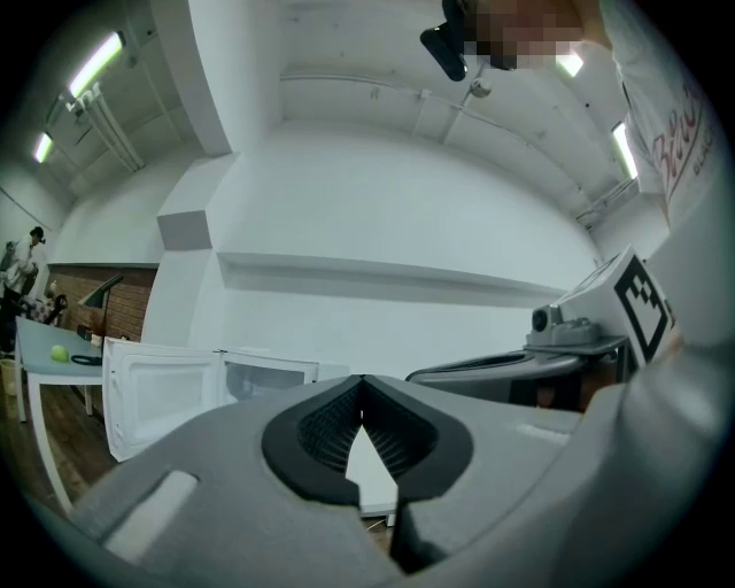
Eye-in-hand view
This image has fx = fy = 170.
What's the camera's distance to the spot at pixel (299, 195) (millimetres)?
941

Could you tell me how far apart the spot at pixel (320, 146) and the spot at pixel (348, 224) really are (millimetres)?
880

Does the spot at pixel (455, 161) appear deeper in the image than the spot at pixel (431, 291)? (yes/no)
Yes

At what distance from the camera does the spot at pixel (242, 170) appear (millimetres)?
845

